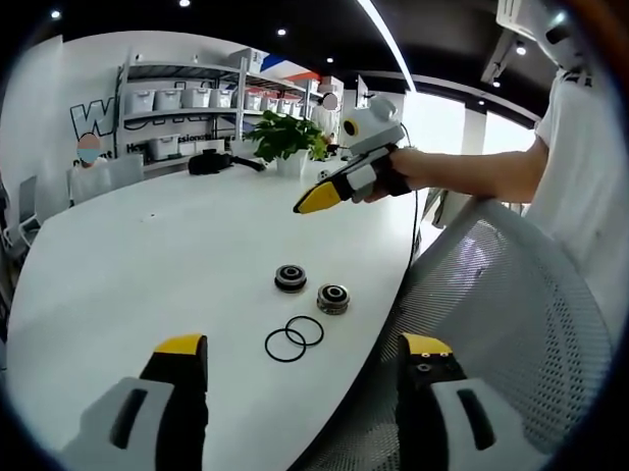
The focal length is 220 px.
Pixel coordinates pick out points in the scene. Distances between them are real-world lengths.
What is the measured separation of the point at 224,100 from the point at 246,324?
2.63 metres

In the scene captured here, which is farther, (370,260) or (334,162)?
(334,162)

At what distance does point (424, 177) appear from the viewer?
27.0 cm

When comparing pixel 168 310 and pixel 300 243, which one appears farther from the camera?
pixel 300 243

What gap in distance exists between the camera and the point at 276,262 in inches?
13.57

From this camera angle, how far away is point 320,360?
0.20 meters

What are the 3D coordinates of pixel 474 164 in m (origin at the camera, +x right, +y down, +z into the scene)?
(0.238, -0.106, 0.241)

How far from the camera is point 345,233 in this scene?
463 millimetres

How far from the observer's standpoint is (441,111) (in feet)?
13.49

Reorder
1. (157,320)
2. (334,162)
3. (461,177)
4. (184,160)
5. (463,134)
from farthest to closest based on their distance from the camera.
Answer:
(463,134)
(184,160)
(334,162)
(461,177)
(157,320)

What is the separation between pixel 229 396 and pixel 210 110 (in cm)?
254.9

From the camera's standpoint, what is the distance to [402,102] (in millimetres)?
4548

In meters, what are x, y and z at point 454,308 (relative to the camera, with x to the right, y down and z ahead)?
(0.177, 0.091, 0.219)

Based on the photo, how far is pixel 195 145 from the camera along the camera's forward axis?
2.15 metres

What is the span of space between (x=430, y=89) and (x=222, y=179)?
578.4 cm

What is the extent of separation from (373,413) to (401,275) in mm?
237

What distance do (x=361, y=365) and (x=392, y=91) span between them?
6.25 meters

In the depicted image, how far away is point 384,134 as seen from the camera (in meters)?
0.24

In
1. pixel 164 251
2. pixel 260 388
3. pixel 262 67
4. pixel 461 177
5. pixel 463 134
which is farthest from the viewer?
pixel 463 134

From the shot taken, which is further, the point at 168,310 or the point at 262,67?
the point at 262,67

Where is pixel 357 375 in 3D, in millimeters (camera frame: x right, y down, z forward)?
(44, 140, 180)

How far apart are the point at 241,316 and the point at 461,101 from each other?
20.598ft

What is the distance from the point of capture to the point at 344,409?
5.98 inches
